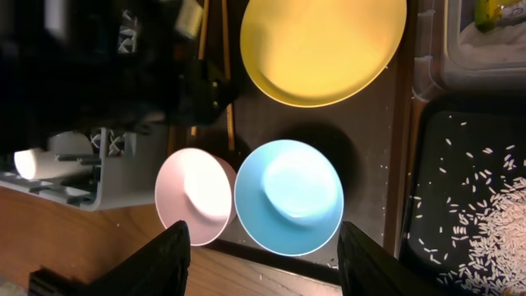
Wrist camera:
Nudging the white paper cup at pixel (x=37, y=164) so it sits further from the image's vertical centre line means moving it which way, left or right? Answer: Left.
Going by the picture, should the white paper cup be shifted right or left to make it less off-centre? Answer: Right.
